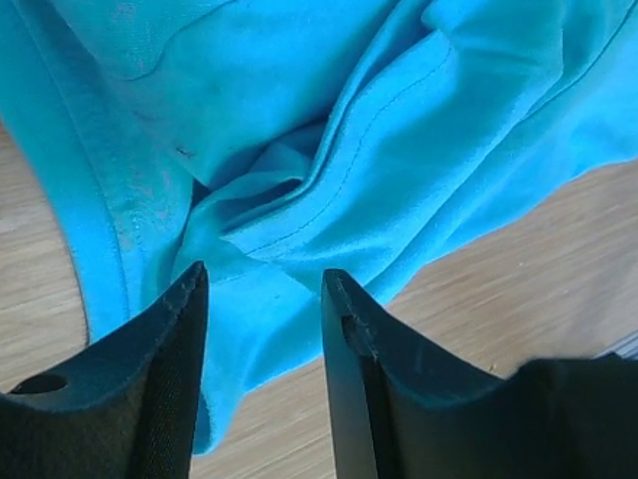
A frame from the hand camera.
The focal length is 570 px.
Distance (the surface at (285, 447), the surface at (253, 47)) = 264 mm
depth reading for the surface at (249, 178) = 170 mm
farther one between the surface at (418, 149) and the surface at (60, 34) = the surface at (418, 149)
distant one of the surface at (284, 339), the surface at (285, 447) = the surface at (285, 447)
